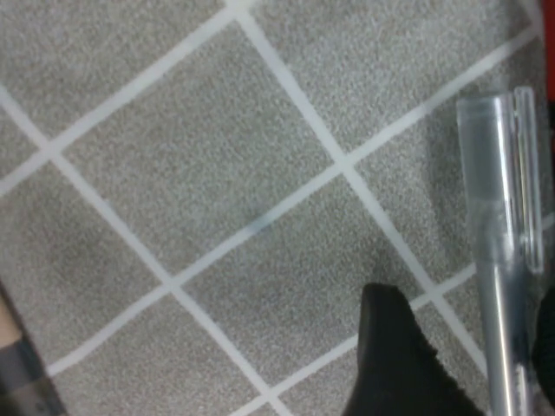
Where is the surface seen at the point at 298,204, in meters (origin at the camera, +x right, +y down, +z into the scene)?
(0.006, -0.003, 0.119)

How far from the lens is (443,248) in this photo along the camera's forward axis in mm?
123

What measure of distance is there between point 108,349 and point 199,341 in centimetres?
2.2

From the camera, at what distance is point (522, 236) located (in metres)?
0.117

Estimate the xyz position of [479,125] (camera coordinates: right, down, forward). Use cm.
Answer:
(4.3, -1.9, 10.9)

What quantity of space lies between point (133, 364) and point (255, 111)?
0.069 m

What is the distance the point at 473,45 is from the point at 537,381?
81mm

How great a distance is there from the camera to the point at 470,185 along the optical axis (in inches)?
4.54

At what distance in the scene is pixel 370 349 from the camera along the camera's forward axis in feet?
0.269

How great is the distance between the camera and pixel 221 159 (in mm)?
115

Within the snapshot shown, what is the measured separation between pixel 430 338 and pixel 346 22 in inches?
3.05

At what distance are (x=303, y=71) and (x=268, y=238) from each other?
38 mm

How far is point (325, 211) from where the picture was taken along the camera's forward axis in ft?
0.393

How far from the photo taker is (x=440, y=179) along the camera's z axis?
0.387 feet

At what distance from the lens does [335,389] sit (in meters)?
0.134

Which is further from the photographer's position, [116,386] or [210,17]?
[116,386]

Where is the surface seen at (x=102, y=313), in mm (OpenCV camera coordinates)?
(-40, 23, 126)

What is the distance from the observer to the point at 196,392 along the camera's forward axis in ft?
0.439

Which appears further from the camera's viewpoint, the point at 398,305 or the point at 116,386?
the point at 116,386

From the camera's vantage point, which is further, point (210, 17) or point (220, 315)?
point (220, 315)

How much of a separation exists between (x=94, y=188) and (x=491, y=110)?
0.085m
